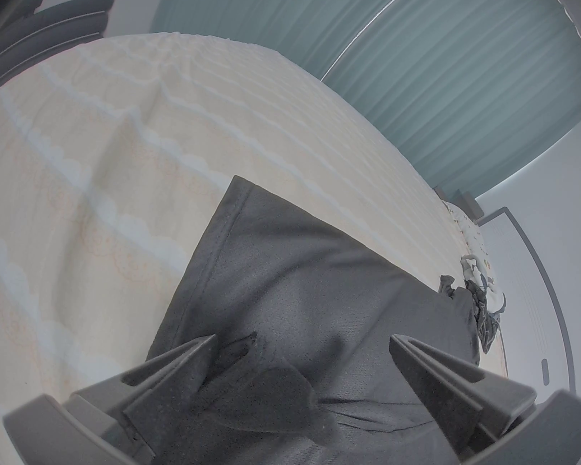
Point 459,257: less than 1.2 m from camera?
yes
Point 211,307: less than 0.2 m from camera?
yes
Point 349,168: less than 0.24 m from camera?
no
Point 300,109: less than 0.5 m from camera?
yes
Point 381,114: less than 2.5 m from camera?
yes
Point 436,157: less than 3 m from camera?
yes
